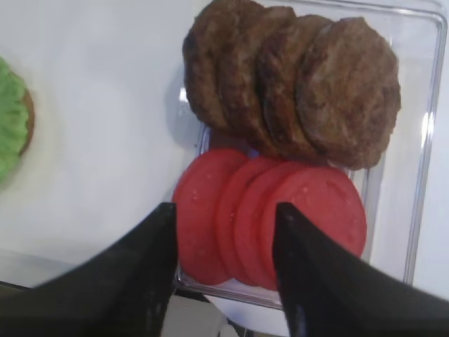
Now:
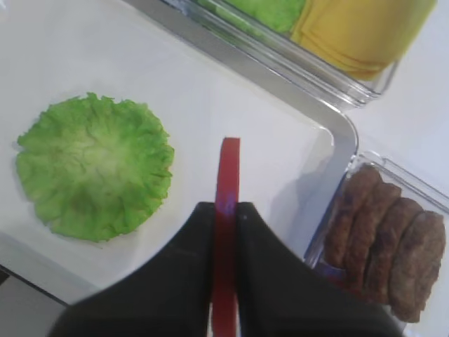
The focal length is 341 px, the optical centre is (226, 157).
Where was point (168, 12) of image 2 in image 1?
out of view
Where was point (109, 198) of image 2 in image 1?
out of view
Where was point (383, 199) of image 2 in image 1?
[250, 25]
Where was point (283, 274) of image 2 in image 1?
on the gripper
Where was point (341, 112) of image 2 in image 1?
out of view
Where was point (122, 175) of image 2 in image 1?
out of view
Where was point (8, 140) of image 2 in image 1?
out of view
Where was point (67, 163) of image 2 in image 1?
out of view
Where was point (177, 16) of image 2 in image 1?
out of view
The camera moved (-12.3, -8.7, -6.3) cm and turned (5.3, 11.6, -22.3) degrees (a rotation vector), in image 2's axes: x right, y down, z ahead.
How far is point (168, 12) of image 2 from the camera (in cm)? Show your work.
In image 1: out of view, so can't triangulate
Depth ≈ 31.6 cm
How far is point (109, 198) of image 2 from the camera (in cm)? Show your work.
In image 1: out of view, so can't triangulate
Depth ≈ 27.5 cm
